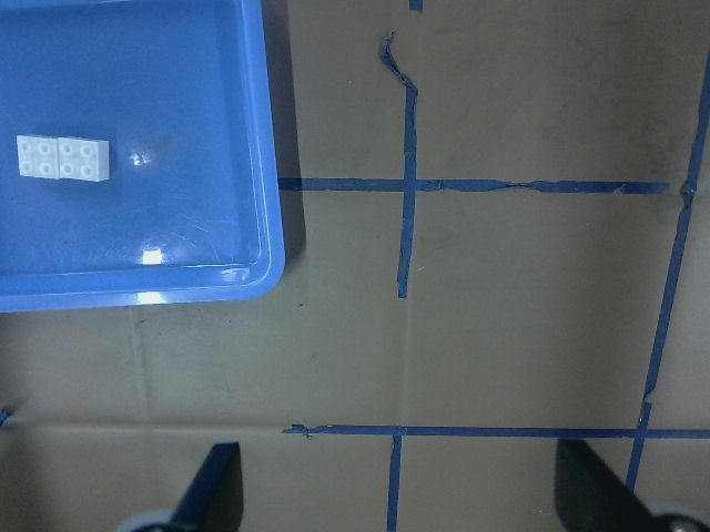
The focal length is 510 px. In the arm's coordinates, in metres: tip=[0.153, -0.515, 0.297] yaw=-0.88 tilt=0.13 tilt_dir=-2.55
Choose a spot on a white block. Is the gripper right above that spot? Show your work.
White block: pixel (38, 160)
Where the gripper would land: (375, 257)
Offset right in the picture ~ -0.271 m
Offset up in the picture ~ 0.091 m
Picture right, in the arm's axes = (cos(yaw), sin(yaw)) = (cos(-0.88), sin(-0.88)) = (0.637, -0.771)
Picture up, in the arm's axes = (-sin(yaw), cos(yaw)) = (0.771, 0.637)
Move = offset right * picture right + offset up * picture up = -0.271 * (0.637, -0.771) + 0.091 * (0.771, 0.637) = (-0.102, 0.267) m
New position = tip + move = (0.153, -0.515) + (-0.102, 0.267) = (0.051, -0.248) m
Length of the move = sqrt((-0.102)**2 + 0.267**2) = 0.286 m
Lined up (within 0.02 m)? 0.286 >= 0.02, so no
